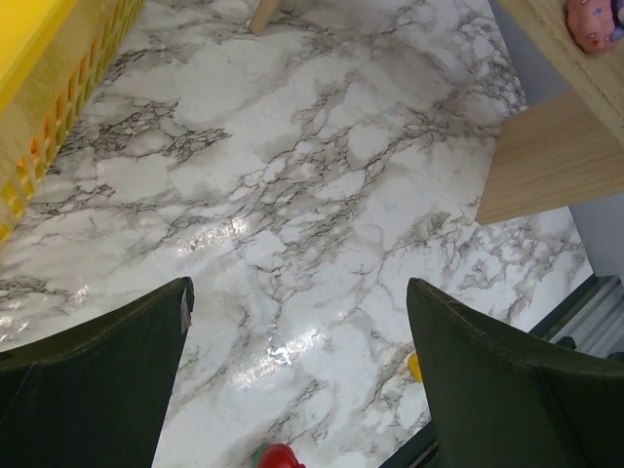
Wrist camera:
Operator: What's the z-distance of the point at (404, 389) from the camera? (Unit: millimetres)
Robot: about 433 millimetres
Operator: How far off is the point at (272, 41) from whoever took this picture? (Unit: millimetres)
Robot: about 427 millimetres
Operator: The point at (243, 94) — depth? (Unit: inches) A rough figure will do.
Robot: about 16 inches
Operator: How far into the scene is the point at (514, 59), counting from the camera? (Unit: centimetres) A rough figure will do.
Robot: about 67 centimetres
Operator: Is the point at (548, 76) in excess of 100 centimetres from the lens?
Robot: no
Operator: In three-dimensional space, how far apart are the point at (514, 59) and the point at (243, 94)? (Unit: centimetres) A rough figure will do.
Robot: about 54 centimetres
